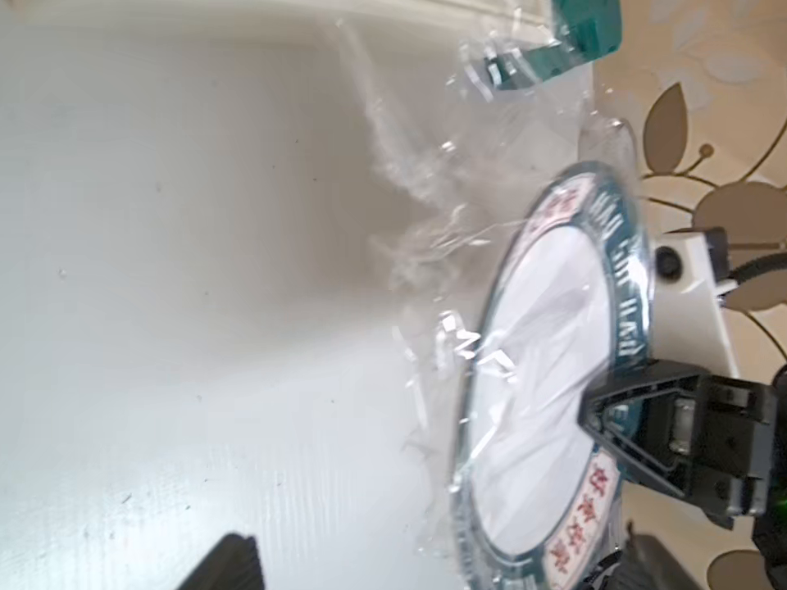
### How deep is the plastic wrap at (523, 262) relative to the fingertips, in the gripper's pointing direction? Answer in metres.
0.120 metres from the fingertips.

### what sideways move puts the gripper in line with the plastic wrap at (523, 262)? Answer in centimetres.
3.0 centimetres to the right, roughly.

